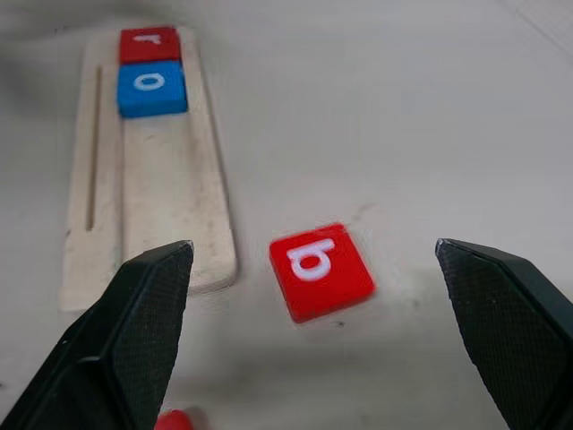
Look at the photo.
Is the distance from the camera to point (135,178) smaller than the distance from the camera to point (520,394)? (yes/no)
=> No
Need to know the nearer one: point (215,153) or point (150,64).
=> Point (215,153)
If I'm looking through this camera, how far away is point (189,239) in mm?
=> 130 mm
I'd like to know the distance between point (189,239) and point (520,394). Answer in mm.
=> 105 mm
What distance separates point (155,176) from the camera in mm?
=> 146 mm
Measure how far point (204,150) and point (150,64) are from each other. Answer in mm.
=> 64 mm
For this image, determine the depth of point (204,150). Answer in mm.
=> 154 mm
